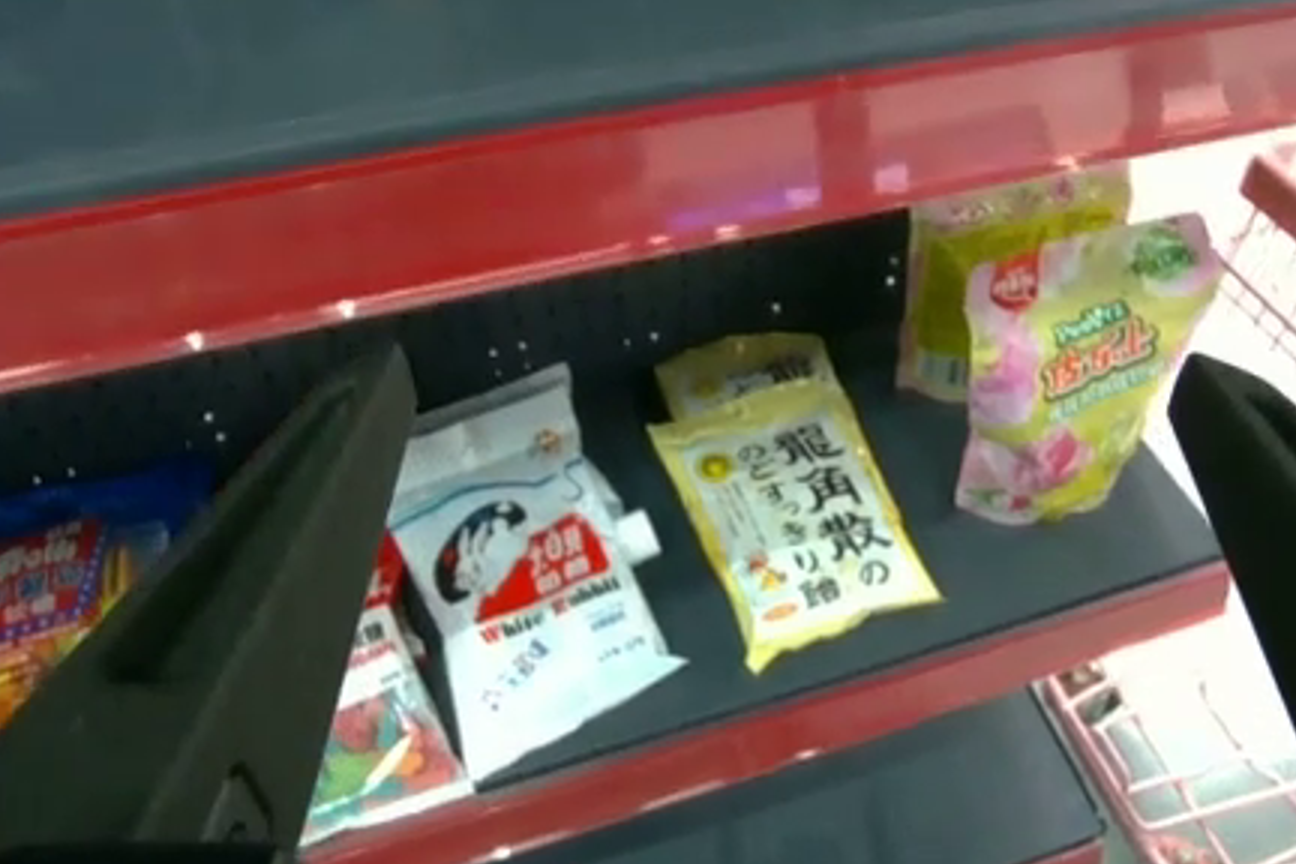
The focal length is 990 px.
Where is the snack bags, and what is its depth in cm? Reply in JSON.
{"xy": [802, 532], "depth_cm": 62.3}
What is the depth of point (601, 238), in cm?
26.5
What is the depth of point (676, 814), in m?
0.91
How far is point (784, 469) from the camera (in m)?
0.65
